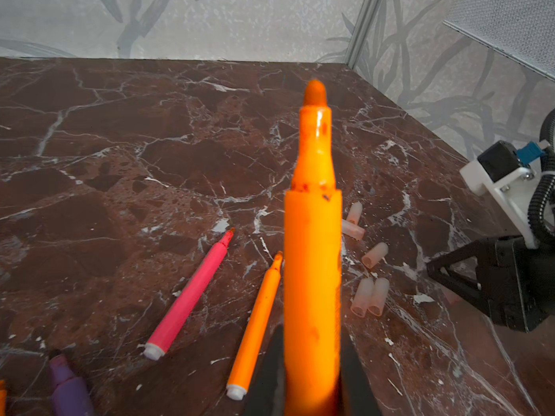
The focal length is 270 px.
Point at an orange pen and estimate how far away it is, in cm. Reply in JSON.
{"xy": [312, 198], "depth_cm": 6.2}
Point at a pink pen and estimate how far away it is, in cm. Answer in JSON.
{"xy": [168, 330], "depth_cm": 20.1}
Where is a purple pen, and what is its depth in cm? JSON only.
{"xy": [73, 405], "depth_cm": 16.1}
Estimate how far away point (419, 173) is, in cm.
49.8
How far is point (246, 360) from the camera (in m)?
0.204
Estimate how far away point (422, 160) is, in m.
0.541
